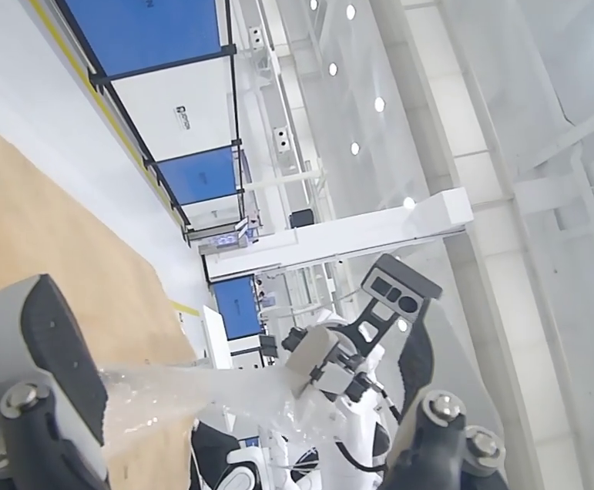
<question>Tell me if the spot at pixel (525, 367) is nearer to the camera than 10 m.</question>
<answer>Yep</answer>
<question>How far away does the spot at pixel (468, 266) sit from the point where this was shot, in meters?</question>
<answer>7.39 m</answer>
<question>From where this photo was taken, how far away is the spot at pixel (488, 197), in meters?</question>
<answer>7.25 m</answer>
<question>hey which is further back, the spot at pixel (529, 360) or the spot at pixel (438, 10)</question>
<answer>The spot at pixel (438, 10)</answer>
